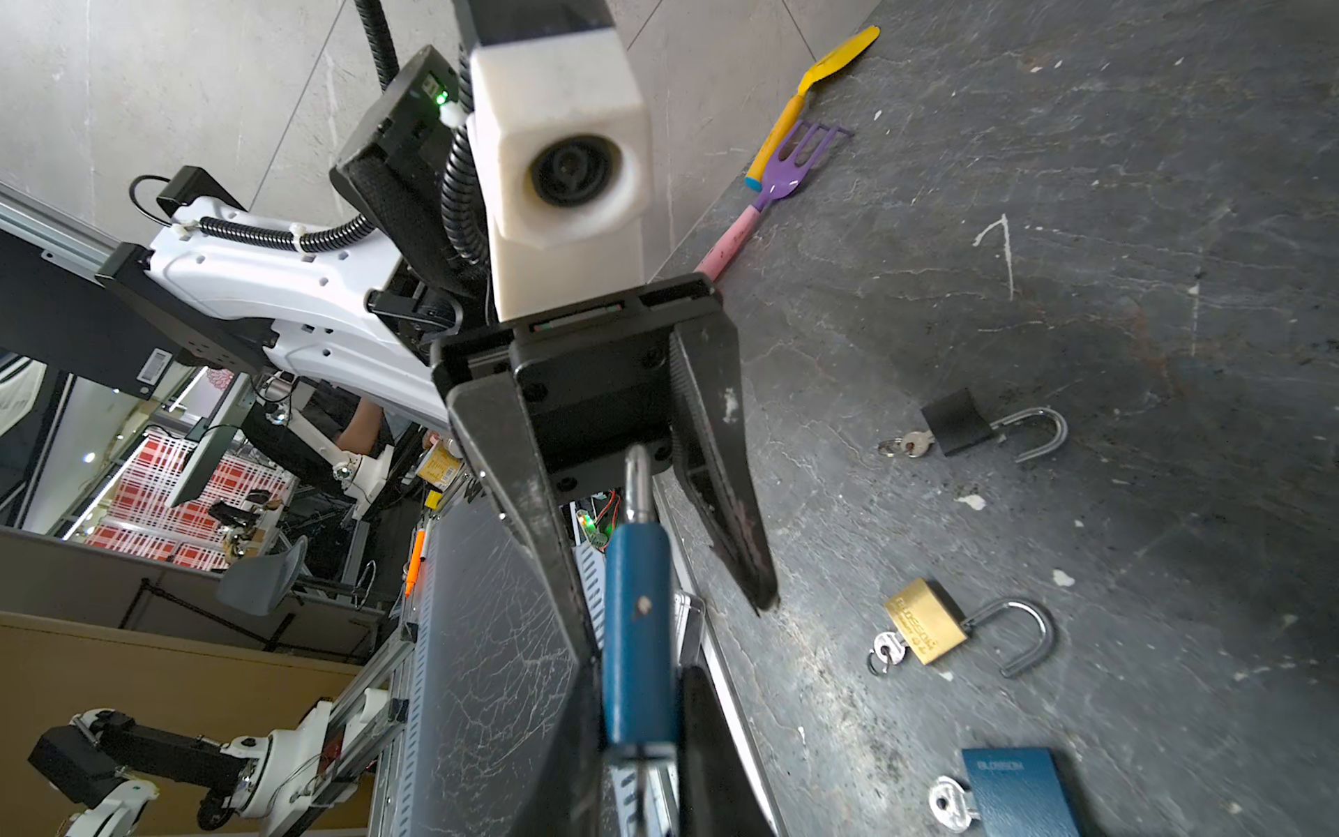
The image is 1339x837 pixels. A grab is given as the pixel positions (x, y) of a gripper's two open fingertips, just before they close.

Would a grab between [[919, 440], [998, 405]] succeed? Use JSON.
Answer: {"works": true}

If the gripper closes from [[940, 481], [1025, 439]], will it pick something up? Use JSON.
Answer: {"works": false, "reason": "misses"}

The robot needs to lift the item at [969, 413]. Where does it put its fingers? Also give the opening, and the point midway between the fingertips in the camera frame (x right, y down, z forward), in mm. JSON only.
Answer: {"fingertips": [[917, 444], [1004, 407]], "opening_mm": 49, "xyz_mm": [197, 5, 288]}

